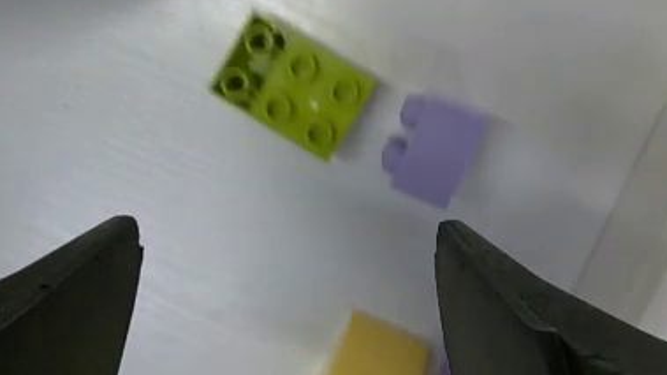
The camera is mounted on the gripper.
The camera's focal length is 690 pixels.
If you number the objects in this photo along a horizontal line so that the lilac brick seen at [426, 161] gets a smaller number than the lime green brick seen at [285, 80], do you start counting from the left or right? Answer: Right
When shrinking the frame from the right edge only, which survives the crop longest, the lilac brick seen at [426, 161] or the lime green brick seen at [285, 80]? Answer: The lime green brick
